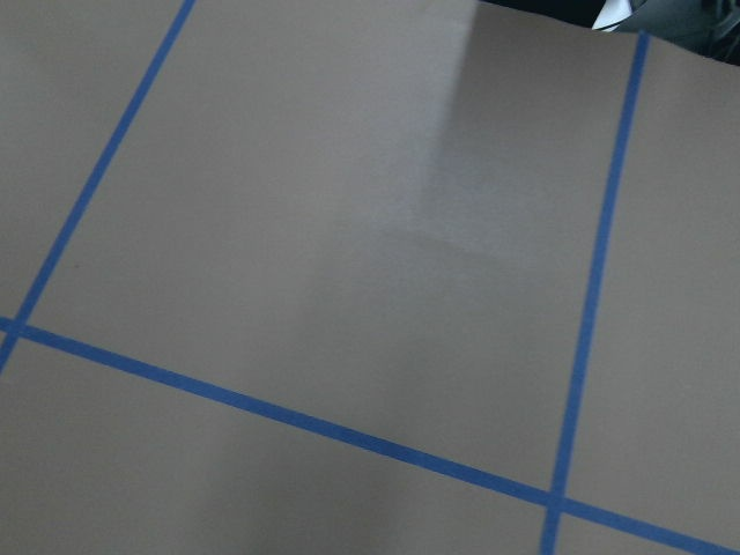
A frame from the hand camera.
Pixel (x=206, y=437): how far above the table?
0.0 cm
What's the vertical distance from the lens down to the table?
38.8 cm
